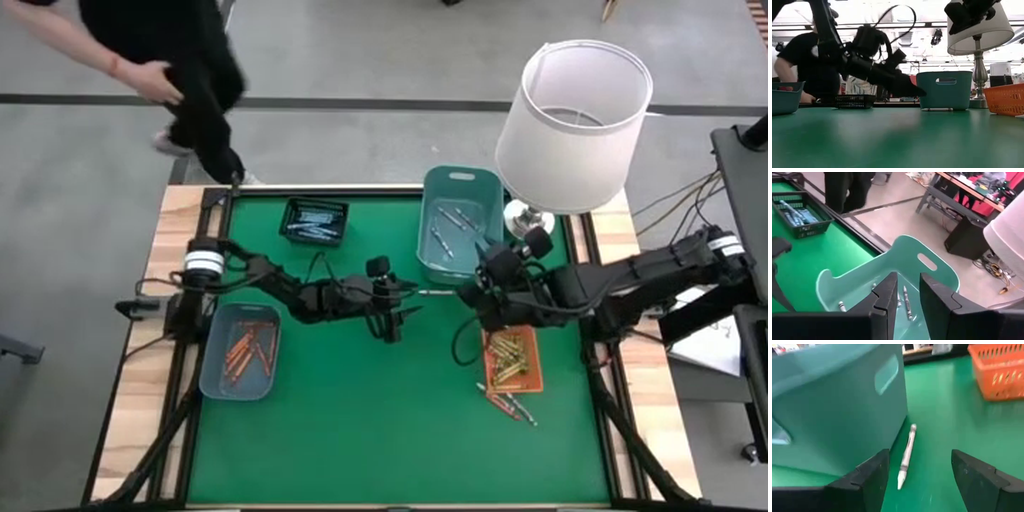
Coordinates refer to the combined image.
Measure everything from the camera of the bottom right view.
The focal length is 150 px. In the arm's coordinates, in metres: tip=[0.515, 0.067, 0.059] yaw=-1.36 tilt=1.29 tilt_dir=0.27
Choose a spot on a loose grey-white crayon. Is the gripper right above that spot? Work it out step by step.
Loose grey-white crayon: at (907, 456)
Going straight down, the gripper lands at: (930, 494)
Error right in the image: about -0.022 m
Error up in the image: about 0.047 m
Image right, in the arm's axes = (cos(yaw), sin(yaw)) = (cos(-1.36), sin(-1.36)) = (0.209, -0.978)
Image up, in the arm's axes = (-sin(yaw), cos(yaw)) = (0.978, 0.209)
Move = error right * image right + error up * image up = -0.022 * (0.209, -0.978) + 0.047 * (0.978, 0.209) = (0.041, 0.031) m
New position = tip + move = (0.515, 0.067) + (0.041, 0.031) = (0.556, 0.098) m
Distance to move = sqrt(0.041^2 + 0.031^2) = 0.051 m
Lined up (within 0.02 m)? 0.051 >= 0.02, so no
